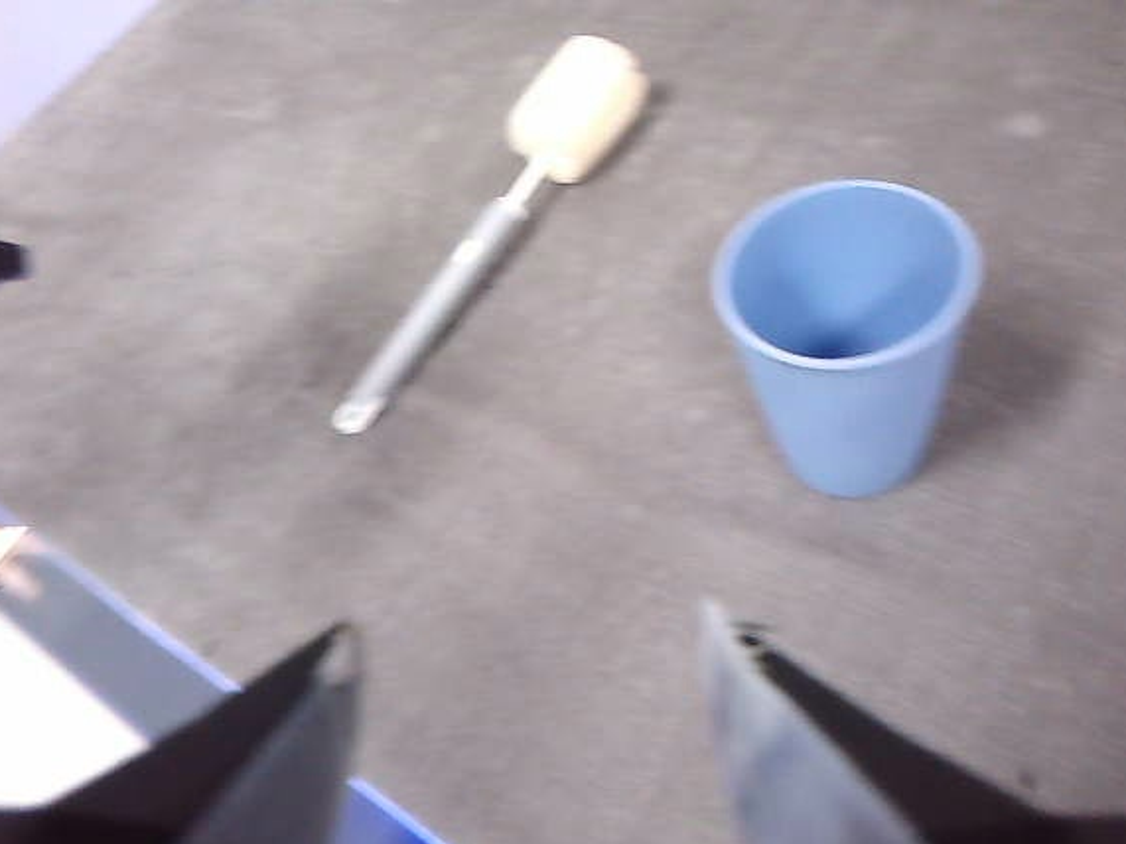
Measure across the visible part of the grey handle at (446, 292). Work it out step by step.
True size: about 16.5 cm
Endpoints: (343, 431), (513, 204)
Size in the image = sqrt((513 - 343)^2 + (431 - 204)^2) = 284 px
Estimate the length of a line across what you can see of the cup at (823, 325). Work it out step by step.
True size: about 8.4 cm
Endpoints: (713, 290), (952, 367)
Size in the image = sqrt((952 - 713)^2 + (367 - 290)^2) = 251 px
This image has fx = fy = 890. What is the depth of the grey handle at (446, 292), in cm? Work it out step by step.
Depth = focal length * true size / size in the image = 890 * 16.5 / 284 = 51.7 cm
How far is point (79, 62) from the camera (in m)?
0.813
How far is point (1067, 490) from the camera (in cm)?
34.8
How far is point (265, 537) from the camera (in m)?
0.458
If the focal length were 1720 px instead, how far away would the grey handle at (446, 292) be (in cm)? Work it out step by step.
Depth = focal length * true size / size in the image = 1720 * 16.5 / 284 = 99.9 cm
